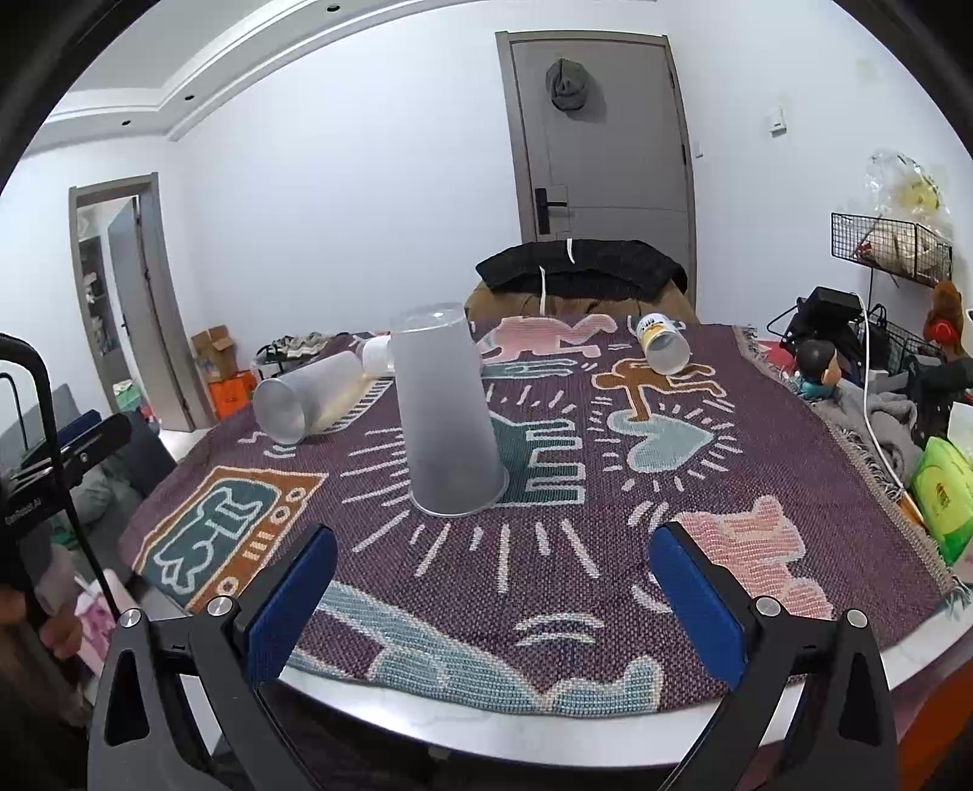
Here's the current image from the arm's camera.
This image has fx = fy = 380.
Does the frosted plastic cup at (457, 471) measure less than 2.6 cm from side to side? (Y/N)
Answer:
N
